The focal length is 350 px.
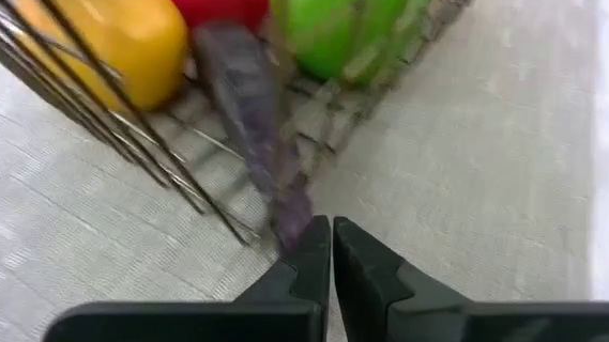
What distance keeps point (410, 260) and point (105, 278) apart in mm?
132

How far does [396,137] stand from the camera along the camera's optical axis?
200 mm

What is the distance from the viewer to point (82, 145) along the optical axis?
7.69 inches

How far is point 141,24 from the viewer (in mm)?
151

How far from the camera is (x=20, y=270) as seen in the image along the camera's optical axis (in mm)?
148

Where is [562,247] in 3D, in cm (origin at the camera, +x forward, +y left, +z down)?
(15.7, -11.6, 3.5)

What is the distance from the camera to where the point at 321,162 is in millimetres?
186

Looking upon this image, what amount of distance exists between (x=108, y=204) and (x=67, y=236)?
0.022 metres

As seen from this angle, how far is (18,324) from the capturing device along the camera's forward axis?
135 mm

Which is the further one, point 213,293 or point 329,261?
point 213,293

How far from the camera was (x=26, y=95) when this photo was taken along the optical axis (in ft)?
0.728

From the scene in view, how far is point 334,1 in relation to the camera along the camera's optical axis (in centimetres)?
15.2

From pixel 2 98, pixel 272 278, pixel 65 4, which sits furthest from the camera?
pixel 2 98

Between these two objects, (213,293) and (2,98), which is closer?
(213,293)

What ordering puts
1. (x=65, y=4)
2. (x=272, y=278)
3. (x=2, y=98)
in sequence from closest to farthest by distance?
(x=272, y=278)
(x=65, y=4)
(x=2, y=98)

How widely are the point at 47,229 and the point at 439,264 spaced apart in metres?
0.181

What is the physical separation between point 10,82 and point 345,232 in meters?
0.264

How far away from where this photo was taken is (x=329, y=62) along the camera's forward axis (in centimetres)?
17.0

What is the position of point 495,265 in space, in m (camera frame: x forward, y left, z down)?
(0.151, -0.083, 0.041)

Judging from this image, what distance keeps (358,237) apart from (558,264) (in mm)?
119

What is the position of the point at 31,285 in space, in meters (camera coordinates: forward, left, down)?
(0.144, 0.116, 0.049)

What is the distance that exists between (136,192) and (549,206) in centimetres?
20.6
